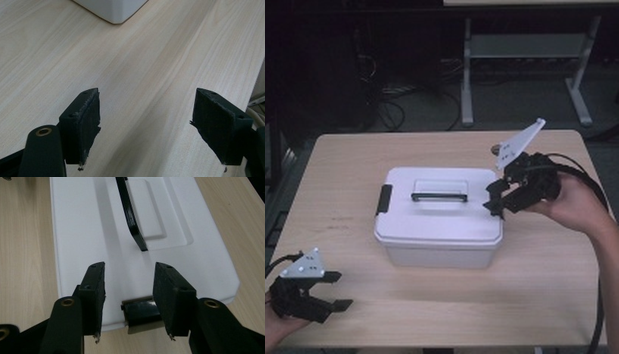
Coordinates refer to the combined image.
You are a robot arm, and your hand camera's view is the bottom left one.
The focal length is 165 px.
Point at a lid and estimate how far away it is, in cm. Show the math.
Location: (86, 240)
Edges: (55, 253), (222, 239)
Size in the image = sqrt((222 - 55)**2 + (253 - 239)**2) = 168 px
Physical size ~ 17.3 cm
Distance from the camera = focal length * physical size / size in the image = 165 * 17.3 / 168 = 17.0 cm
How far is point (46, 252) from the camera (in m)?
0.31
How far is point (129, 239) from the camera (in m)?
0.17
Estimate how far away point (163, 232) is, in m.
0.17
